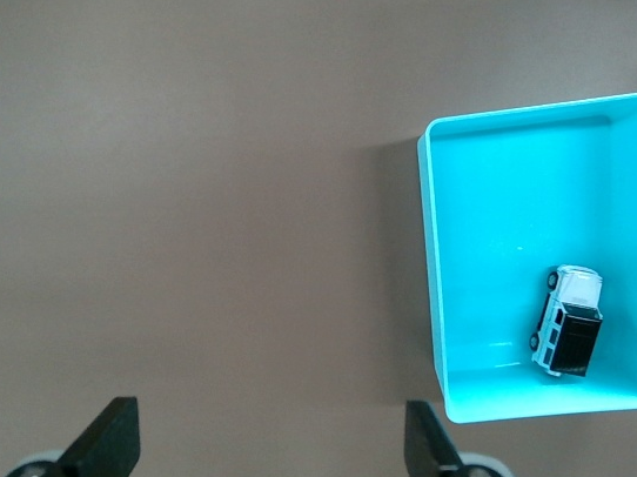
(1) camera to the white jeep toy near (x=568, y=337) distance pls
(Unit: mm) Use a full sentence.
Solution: From the viewpoint of this photo, the white jeep toy near (x=568, y=337) is 522 mm away.
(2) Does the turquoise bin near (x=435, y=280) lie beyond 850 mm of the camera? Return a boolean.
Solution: false
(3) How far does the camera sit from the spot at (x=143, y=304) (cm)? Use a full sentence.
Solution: Seen from the camera, the spot at (x=143, y=304) lies at a depth of 58.2 cm.
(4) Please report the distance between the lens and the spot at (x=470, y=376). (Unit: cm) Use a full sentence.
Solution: Seen from the camera, the spot at (x=470, y=376) lies at a depth of 57.8 cm.
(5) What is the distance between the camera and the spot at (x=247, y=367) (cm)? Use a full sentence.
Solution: From the lens, the spot at (x=247, y=367) is about 59.2 cm away.
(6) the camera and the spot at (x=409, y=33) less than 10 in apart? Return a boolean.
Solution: false
